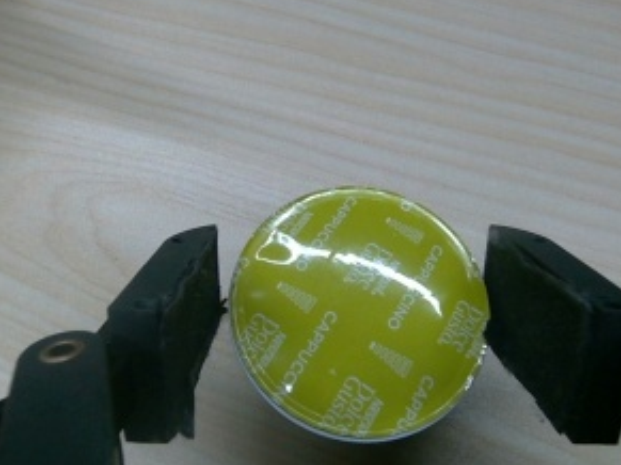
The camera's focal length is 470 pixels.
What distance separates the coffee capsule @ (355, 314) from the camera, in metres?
0.080 m or so.

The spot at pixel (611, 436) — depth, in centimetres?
Looks like 6.9 cm.

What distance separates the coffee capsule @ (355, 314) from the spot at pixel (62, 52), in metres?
0.161 m or so.

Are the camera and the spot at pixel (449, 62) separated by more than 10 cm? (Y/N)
Y.

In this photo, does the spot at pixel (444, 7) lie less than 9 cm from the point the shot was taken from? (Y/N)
N.

